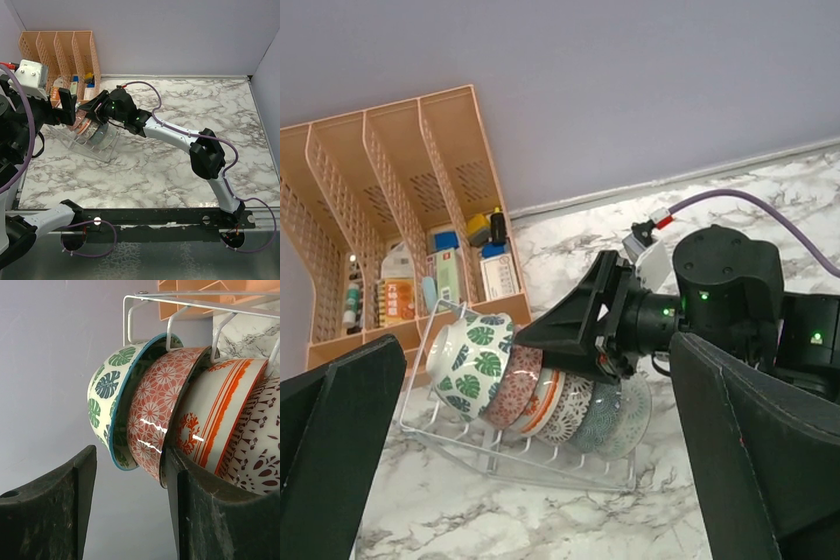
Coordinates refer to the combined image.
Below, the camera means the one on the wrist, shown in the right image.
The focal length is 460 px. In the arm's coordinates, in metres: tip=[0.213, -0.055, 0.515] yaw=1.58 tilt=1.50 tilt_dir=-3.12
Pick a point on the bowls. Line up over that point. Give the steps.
Bowls: at (549, 396)
Where the gripper would land: (598, 542)
Gap right in the image ≈ -0.037 m
Gap up in the image ≈ 0.112 m
Image right, in the arm's axes = (cos(yaw), sin(yaw)) = (cos(1.58), sin(1.58)) = (-0.009, 1.000)
Image up, in the arm's axes = (-sin(yaw), cos(yaw)) = (-1.000, -0.009)
Move = gap right * image right + gap up * image up = -0.037 * (-0.009, 1.000) + 0.112 * (-1.000, -0.009) = (-0.112, -0.038) m
New position = tip + move = (0.213, -0.055) + (-0.112, -0.038) = (0.101, -0.093) m
Distance to move = sqrt((-0.112)^2 + (-0.038)^2) = 0.118 m
Lined up before the move (within 0.02 m)? 0.118 >= 0.02, so no
